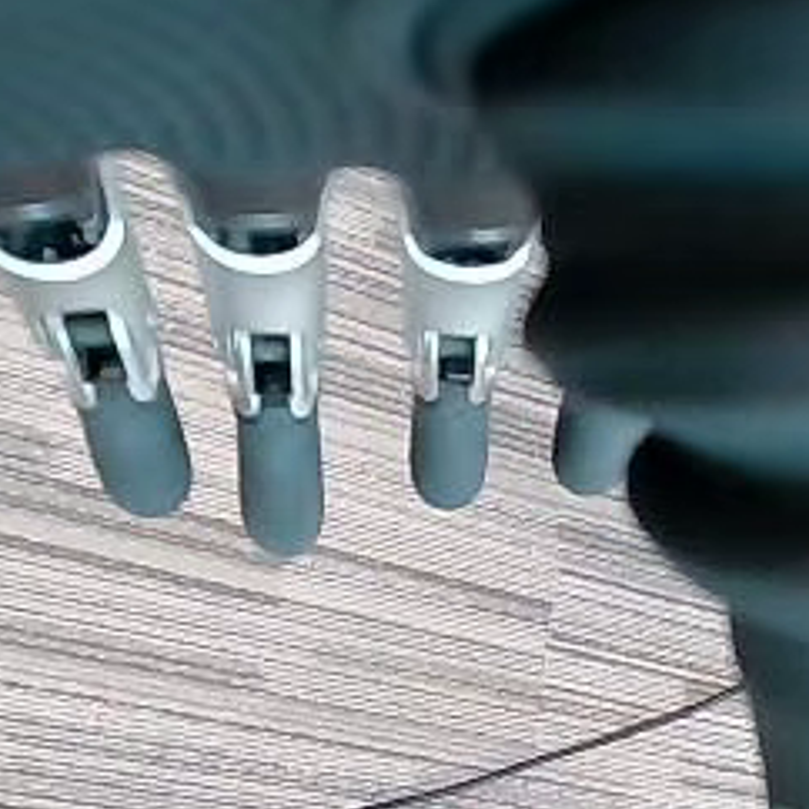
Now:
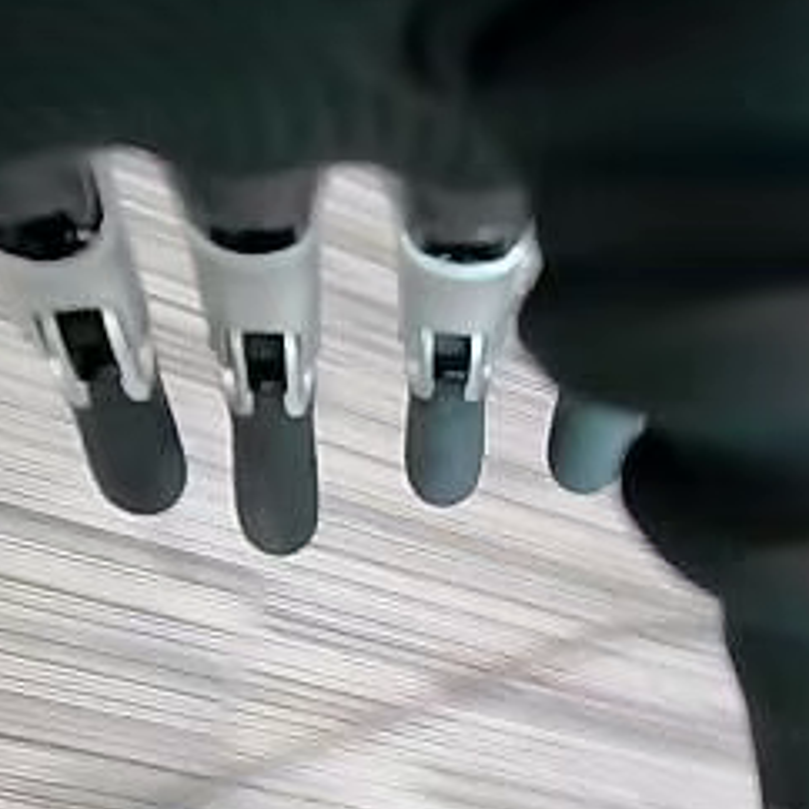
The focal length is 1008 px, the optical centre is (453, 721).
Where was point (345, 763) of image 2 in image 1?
[617, 764]
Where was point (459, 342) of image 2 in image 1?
on the gripper
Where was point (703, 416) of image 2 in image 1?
on the gripper
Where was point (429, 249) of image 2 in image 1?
on the gripper
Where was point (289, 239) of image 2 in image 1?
on the gripper
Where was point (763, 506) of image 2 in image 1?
on the gripper
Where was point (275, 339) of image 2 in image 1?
on the gripper
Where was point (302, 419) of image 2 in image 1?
on the gripper
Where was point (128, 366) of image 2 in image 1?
on the gripper
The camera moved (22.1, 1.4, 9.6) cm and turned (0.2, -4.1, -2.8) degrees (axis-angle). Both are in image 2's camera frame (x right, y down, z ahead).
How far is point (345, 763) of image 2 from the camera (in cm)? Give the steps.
Same point in image 1: (617, 764)
Lens distortion: small
Without the rotation = (617, 764) rotated by (-0.2, 4.1, 2.8) degrees = (690, 778)
Shift in x = 690 − 345 = 345 px
Pixels from centre = 690 − 453 = 237 px
Depth = (focal length × move right − pixels from centre × move ahead) ÷ shift = (1008 × 22.1 − 237 × 9.6) ÷ 345 = (22276.8 − 2275.2) ÷ 345 = 20001.6 ÷ 345 = 58.0 cm
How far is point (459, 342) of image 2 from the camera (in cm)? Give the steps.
Same point in image 1: it moves with the camera, so can't triangulate
Depth by eye ≈ 15.3 cm
